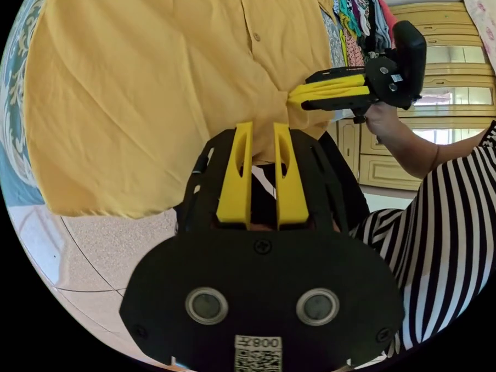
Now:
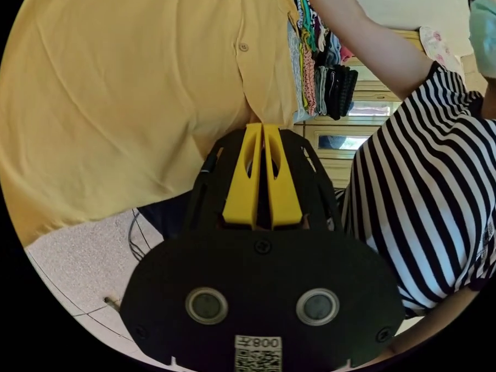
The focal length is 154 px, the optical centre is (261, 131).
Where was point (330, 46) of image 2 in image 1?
[377, 28]
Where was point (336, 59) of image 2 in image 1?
[386, 42]
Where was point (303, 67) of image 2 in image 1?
[347, 56]
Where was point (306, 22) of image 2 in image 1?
[343, 6]
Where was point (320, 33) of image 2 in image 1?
[360, 15]
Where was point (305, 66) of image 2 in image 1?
[349, 54]
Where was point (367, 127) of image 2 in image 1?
[430, 118]
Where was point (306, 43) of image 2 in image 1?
[349, 28]
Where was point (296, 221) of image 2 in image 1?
on the gripper
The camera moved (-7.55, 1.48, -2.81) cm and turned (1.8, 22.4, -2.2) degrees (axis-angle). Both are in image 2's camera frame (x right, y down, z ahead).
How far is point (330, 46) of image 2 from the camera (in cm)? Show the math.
In image 1: (377, 28)
Lens distortion: too large to triangulate
Estimated depth ≈ 112.5 cm
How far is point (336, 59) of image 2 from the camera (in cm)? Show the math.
In image 1: (386, 42)
Lens distortion: too large to triangulate
Estimated depth ≈ 123.3 cm
